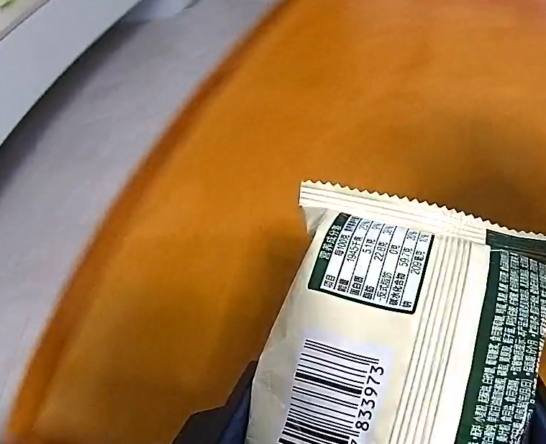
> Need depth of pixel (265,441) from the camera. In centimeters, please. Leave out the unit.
8
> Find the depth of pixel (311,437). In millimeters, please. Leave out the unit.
81
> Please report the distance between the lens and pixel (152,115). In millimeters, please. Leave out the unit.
1066
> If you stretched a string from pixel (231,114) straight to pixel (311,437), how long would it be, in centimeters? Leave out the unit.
20
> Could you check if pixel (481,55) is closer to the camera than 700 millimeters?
yep
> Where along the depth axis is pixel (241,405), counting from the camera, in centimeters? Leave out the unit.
9
